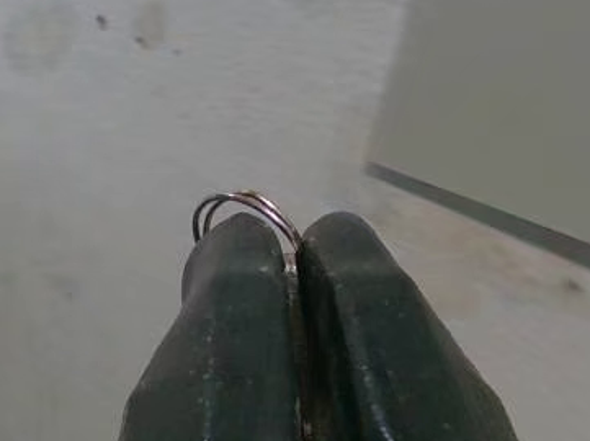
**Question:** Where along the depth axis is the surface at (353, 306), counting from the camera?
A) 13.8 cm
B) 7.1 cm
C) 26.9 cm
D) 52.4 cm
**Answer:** B)

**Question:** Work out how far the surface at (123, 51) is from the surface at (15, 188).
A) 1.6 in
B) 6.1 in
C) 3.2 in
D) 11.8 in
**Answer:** B)

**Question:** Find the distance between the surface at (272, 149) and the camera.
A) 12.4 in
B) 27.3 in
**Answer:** A)

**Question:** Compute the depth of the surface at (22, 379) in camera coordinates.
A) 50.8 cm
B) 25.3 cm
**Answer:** A)

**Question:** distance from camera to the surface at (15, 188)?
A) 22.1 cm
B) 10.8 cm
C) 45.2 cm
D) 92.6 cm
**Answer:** C)

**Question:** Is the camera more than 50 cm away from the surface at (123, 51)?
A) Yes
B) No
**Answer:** B)

